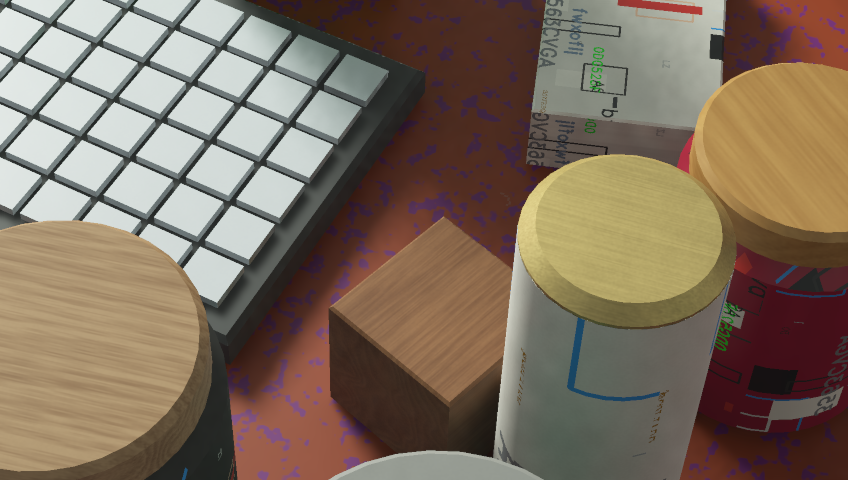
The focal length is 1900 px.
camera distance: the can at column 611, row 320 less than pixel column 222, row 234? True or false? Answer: true
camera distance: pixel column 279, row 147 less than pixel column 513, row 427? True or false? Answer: false
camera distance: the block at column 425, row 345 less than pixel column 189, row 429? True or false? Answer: false
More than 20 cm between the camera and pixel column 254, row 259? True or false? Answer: true
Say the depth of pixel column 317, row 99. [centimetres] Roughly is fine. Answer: ~64 cm
